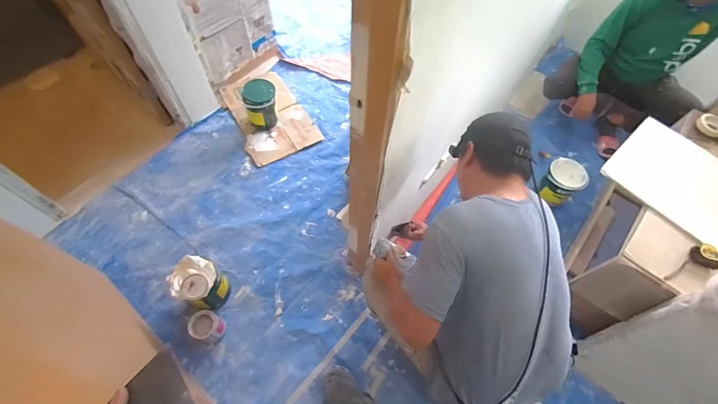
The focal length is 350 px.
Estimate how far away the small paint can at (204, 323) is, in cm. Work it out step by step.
Edge pixels: (187, 325), (226, 325)
Real size ≈ 15.9 cm
Size in pixels = 226 - 187 = 39 px
Distance = focal length × real size / size in pixels = 350 × 15.9 / 39 = 142.7 cm
